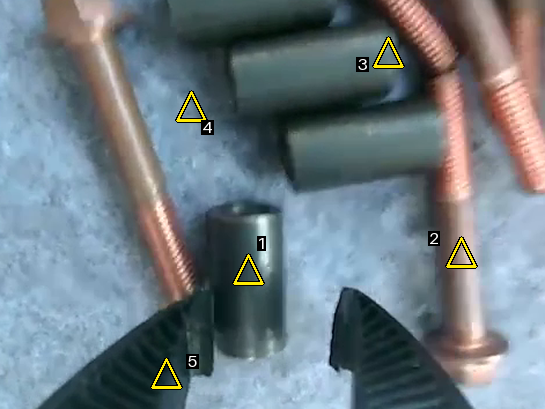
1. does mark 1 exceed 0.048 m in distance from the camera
Yes
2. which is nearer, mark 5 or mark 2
Mark 5
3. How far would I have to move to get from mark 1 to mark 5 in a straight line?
0.030 m
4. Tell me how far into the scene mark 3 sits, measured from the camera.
0.106 m
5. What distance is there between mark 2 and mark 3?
0.049 m
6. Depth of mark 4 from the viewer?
0.117 m
